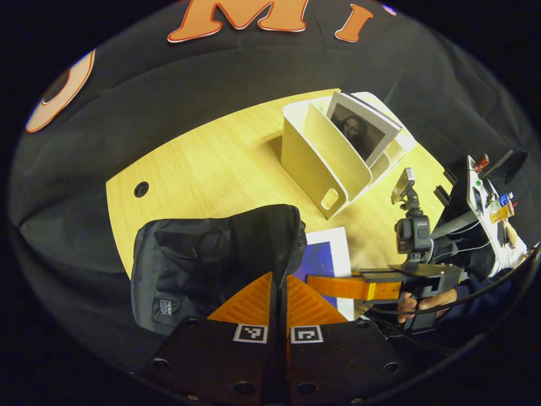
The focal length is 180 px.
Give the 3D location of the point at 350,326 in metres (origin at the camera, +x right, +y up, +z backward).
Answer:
(0.037, -0.065, -0.059)

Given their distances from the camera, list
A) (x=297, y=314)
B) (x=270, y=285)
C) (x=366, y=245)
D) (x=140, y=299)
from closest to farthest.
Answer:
(x=297, y=314) → (x=270, y=285) → (x=140, y=299) → (x=366, y=245)

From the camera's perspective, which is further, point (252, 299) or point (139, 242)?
point (139, 242)

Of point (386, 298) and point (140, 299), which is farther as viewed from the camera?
point (140, 299)

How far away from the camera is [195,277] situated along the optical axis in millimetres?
269

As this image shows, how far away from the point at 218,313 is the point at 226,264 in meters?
0.21

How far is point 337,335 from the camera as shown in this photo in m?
0.05

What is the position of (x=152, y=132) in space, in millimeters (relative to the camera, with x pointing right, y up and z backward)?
(-342, 231, -401)

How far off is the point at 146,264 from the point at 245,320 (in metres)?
0.29

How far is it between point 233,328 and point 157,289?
28.1 cm

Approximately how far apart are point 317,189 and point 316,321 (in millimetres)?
280

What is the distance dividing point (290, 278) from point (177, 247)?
0.789 ft

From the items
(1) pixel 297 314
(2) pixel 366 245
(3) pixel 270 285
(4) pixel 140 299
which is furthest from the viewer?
(2) pixel 366 245

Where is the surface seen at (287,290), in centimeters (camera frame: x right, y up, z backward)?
(1.1, -6.8, -11.0)

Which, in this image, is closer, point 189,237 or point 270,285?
point 270,285

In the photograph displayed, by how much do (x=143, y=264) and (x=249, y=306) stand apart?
0.922 feet

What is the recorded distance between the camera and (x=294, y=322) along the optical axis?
75 millimetres

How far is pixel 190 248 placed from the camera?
28.3cm

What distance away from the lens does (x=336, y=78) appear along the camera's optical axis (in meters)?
0.51

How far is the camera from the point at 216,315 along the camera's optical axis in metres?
0.08

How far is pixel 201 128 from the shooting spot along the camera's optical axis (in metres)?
0.49

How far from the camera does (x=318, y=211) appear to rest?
368 millimetres

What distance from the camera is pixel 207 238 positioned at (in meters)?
0.29
